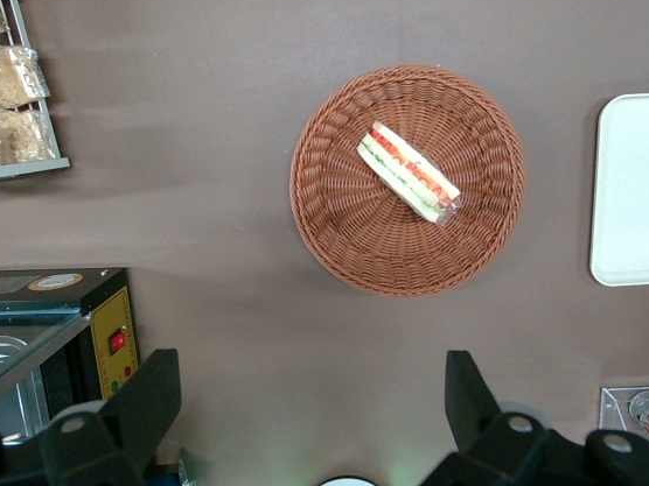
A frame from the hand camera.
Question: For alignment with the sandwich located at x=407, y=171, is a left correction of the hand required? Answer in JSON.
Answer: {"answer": false}

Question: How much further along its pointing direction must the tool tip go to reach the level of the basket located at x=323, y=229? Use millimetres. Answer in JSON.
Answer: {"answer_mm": 436}

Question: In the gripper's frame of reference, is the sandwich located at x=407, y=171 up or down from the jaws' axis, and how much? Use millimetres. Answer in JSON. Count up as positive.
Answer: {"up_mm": 38}

